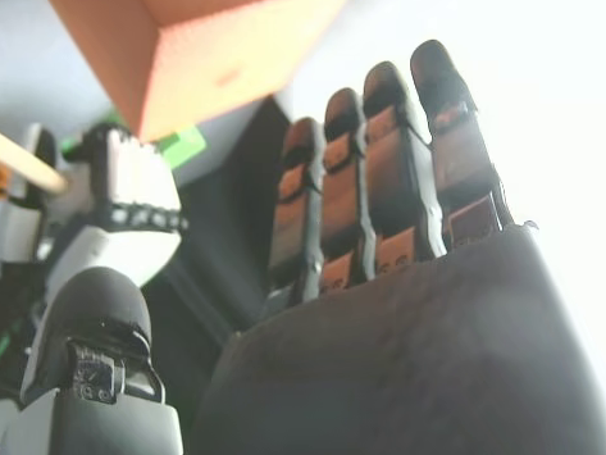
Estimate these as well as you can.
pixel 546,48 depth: 17.9 inches
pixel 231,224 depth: 36.7 inches
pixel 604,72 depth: 17.2 inches
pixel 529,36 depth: 17.9 inches
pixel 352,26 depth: 20.8 inches
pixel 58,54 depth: 11.9 inches
